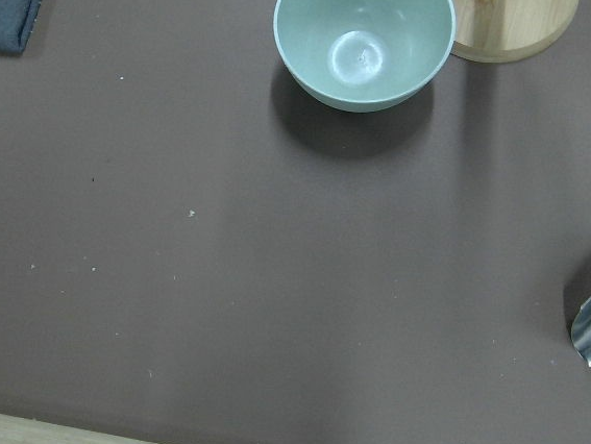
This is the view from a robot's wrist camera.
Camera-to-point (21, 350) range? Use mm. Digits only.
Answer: 380
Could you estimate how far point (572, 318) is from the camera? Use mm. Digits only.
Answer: 353
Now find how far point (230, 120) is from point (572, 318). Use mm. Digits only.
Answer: 308
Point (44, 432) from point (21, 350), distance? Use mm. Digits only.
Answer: 66
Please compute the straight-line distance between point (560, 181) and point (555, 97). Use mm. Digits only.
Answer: 73
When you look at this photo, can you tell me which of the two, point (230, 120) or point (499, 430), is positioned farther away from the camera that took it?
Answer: point (230, 120)
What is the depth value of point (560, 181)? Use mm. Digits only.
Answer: 375
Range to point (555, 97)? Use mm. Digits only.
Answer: 389
